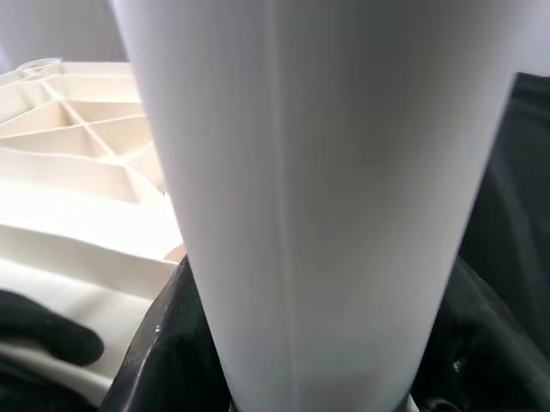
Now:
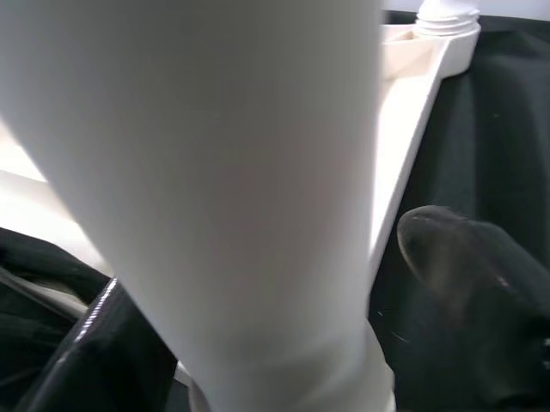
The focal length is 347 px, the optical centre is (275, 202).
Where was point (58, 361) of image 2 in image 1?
on the gripper
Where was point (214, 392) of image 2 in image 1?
out of view
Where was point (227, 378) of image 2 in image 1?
out of view
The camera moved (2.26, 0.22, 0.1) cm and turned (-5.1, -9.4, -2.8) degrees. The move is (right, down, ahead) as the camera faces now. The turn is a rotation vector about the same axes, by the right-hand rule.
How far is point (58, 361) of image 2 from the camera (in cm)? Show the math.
In image 1: it moves with the camera, so can't triangulate
Depth by eye: about 5.7 cm
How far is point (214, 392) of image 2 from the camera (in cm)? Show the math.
In image 1: out of view, so can't triangulate
Depth by eye: about 6.7 cm
